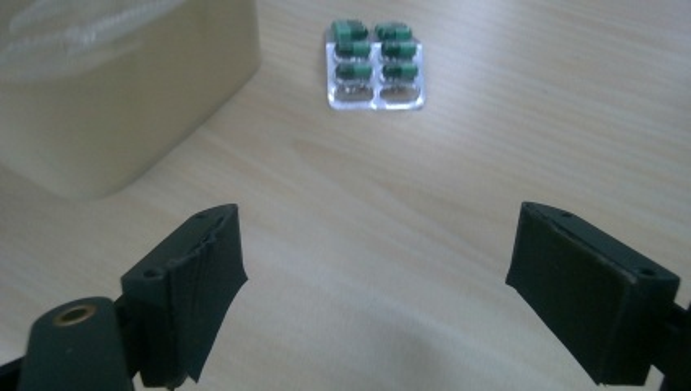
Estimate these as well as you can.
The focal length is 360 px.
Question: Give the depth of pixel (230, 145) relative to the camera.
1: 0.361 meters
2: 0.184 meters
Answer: 2

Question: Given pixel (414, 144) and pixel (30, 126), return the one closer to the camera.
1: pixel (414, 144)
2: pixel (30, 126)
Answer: 2

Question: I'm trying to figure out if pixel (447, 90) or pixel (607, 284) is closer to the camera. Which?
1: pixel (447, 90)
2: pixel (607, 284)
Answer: 2

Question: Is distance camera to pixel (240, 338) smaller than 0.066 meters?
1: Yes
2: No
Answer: 2

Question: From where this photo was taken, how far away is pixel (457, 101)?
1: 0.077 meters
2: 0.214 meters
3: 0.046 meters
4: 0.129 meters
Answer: 2

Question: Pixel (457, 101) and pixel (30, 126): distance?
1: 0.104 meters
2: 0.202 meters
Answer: 2

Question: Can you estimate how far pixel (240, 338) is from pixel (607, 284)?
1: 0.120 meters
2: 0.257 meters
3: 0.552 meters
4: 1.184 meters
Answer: 1

